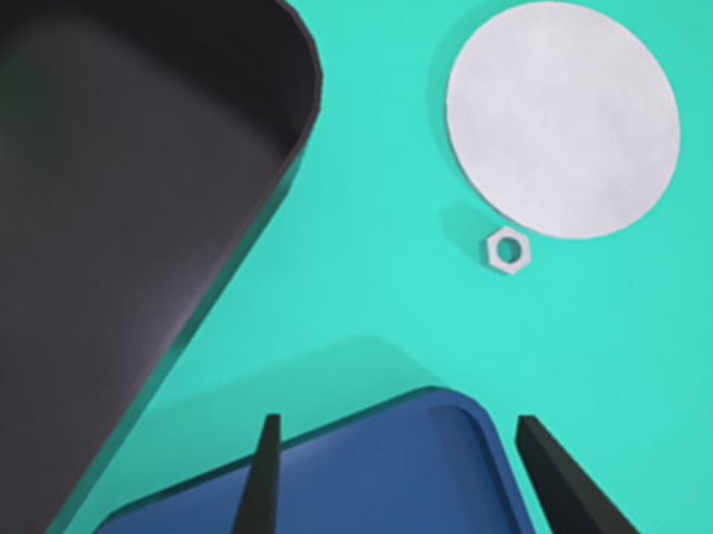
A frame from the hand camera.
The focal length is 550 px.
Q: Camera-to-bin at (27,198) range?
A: The estimated depth of the bin at (27,198) from the camera is 18.6 cm.
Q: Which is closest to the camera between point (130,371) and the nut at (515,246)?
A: In the depth comparison of point (130,371) and the nut at (515,246), the closer one is point (130,371).
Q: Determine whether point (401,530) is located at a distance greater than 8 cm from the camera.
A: yes
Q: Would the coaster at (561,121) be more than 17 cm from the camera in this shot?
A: yes
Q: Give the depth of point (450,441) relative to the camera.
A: The z-distance from the camera to point (450,441) is 20.8 cm.
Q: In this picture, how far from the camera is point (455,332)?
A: From the lens, point (455,332) is about 21.6 cm away.
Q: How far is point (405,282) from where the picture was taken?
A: The depth of point (405,282) is 21.4 cm.
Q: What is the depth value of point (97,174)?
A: From the lens, point (97,174) is about 19.1 cm away.
